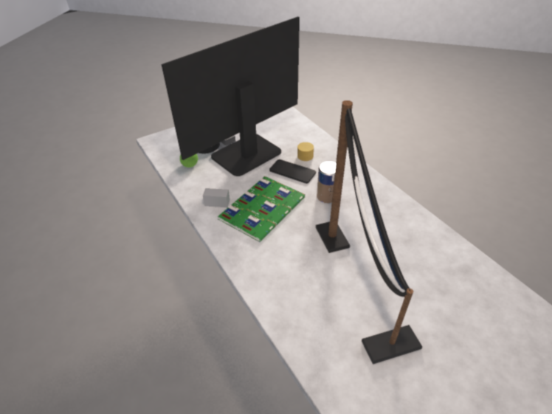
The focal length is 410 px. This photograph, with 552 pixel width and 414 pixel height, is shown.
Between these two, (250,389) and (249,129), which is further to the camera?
(250,389)

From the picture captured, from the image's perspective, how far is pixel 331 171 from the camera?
4.055ft

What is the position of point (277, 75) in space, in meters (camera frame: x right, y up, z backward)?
(0.004, 0.446, -1.406)

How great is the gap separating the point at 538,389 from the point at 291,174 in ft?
2.91

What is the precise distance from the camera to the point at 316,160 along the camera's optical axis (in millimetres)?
1478

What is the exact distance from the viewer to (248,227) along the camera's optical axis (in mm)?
1224

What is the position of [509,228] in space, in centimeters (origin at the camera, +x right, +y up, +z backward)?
(122.0, -11.1, -216.4)

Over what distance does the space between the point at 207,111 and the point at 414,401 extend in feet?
3.15

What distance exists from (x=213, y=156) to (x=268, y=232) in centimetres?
42.7

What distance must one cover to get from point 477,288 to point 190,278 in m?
1.29

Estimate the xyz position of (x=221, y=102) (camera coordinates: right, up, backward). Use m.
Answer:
(-0.172, 0.329, -1.298)

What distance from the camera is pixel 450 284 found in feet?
3.54

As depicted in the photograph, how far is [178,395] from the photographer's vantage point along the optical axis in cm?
156.2

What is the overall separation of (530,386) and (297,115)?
1207mm

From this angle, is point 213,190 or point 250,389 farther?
point 250,389

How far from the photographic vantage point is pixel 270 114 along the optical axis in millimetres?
1480

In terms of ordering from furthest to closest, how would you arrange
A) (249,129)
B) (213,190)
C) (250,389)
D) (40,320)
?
(40,320)
(250,389)
(249,129)
(213,190)

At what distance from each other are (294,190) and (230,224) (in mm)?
243

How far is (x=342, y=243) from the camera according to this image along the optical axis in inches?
46.01

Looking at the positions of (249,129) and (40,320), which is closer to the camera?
(249,129)

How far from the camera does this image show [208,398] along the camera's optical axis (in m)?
1.55

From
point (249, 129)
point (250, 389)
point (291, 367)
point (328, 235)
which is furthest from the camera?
point (250, 389)

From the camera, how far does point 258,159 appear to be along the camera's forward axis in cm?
147.1
